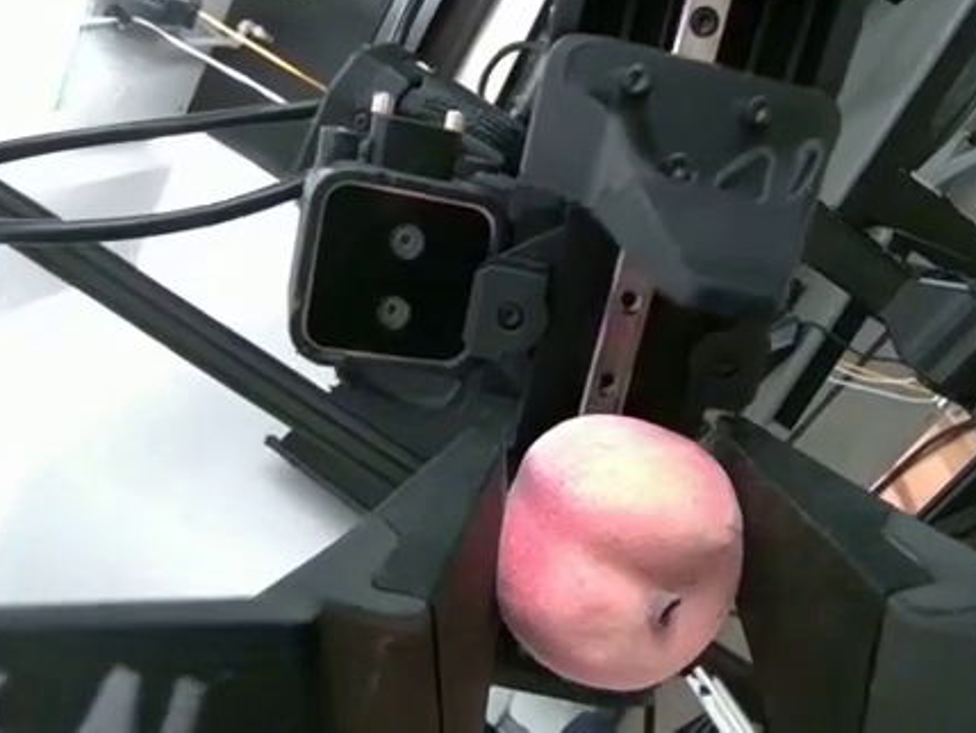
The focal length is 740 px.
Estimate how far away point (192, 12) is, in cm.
290.2
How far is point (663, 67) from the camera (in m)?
0.14
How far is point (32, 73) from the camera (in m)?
2.52
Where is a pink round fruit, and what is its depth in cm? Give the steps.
Position in the image: (619, 540)
Edges: (593, 685), (646, 422)
Span in pixels = √((646 − 593)² + (685 − 422)²) = 268 px
True span ≈ 3.2 cm
Distance from the camera = focal length × true span / span in pixels = 740 × 3.2 / 268 = 8.8 cm
